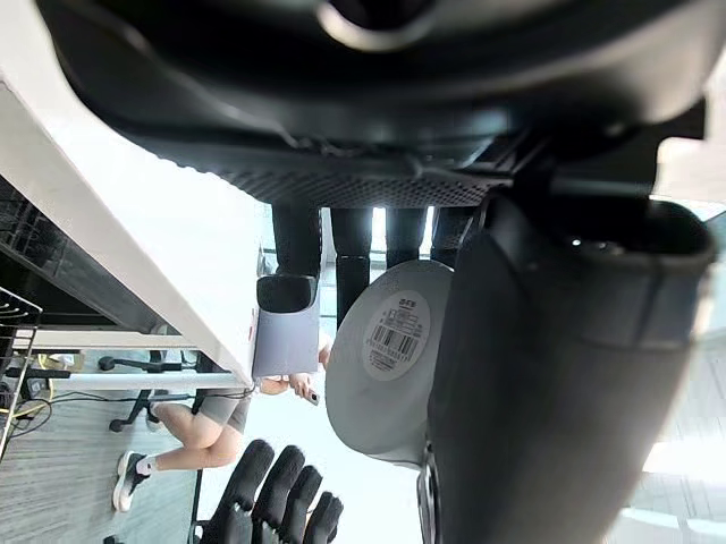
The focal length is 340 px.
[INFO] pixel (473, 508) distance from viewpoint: 0.059 m
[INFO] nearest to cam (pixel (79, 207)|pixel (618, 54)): Pixel (618, 54)
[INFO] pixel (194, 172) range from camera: 0.385 m
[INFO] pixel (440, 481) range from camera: 0.067 m
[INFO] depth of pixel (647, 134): 0.044 m
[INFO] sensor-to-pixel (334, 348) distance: 0.125 m
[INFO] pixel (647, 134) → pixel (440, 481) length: 0.067 m
